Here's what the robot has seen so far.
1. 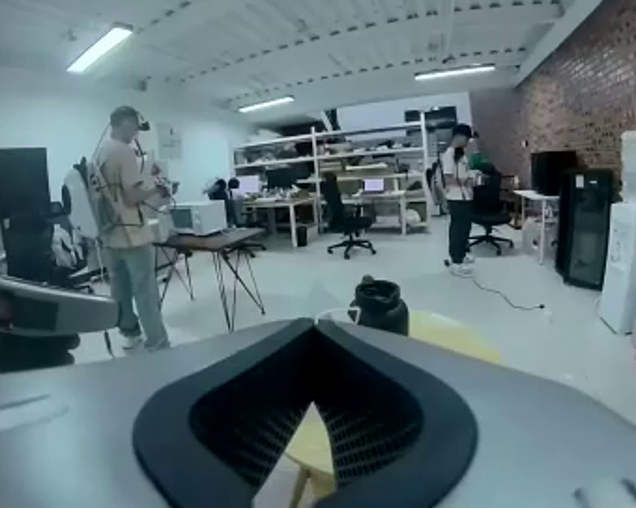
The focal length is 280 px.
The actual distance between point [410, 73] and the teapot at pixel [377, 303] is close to sixteen feet.
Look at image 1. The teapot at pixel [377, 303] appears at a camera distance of two feet.
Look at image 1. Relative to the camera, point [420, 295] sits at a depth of eight feet.
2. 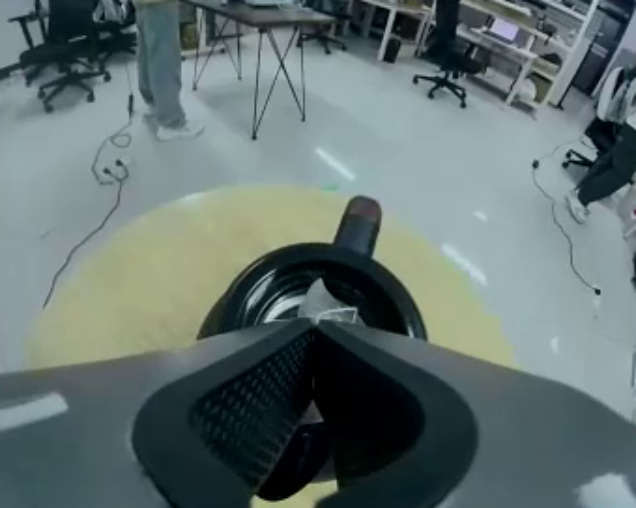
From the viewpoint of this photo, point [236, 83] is seven feet away.
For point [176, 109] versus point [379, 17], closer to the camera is point [176, 109].
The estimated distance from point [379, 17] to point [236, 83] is ten feet.
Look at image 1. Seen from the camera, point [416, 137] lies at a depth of fifteen feet.
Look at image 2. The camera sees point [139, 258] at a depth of one foot.
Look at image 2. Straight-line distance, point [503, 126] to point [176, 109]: ten feet.
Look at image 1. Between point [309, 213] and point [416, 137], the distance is eight feet.
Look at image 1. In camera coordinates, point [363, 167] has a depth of fifteen feet.
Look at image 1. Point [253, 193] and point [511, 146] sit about sixteen feet from each other.
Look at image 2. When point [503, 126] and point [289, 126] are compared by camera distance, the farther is point [503, 126].
